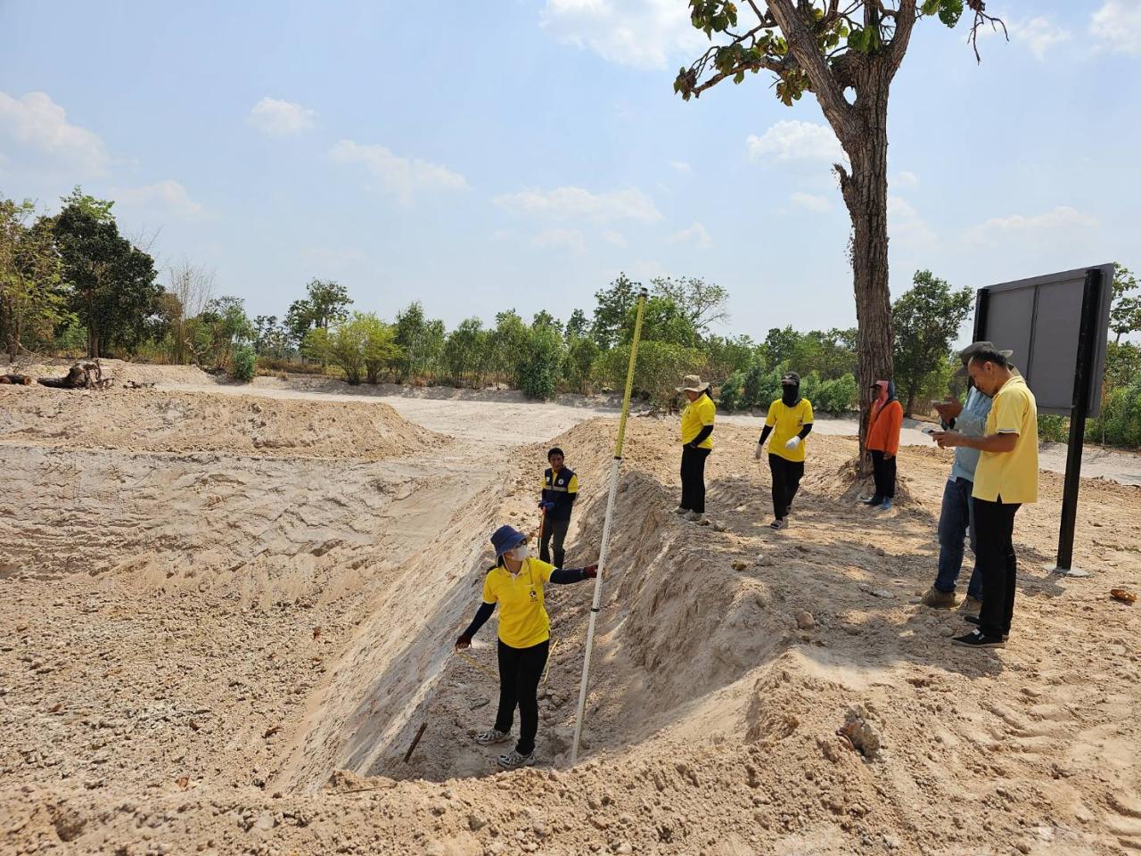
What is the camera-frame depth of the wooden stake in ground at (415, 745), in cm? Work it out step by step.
Edge pixels: (426, 721), (404, 762)
Real size parallel to the image plane ~ 31.0 cm
Size in the image = sqrt((426 - 404)**2 + (762 - 721)**2) = 47 px
Focal length ~ 640 px
Distance from the camera = focal length * real size / size in the image = 640 * 31.0 / 47 = 422.1 cm
